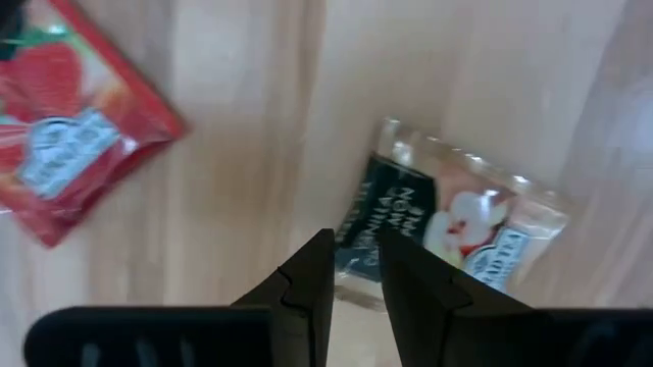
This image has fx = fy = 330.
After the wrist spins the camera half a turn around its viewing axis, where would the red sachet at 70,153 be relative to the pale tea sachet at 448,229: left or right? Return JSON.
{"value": "right"}

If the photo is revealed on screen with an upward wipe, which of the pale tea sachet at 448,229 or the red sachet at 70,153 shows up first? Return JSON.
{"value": "the pale tea sachet"}

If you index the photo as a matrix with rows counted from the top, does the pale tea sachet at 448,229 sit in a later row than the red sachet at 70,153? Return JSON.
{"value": "yes"}

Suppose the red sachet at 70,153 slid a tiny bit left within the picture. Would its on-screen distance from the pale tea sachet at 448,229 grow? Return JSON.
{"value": "yes"}

